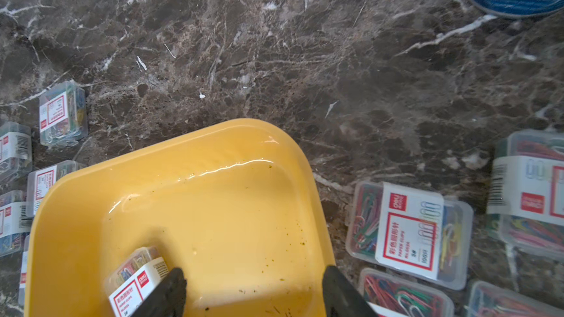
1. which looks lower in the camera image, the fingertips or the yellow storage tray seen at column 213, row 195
the fingertips
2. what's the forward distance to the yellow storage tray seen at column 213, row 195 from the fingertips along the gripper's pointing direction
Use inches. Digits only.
4.4
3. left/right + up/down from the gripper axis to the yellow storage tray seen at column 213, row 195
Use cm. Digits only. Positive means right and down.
[-4.2, 3.9]
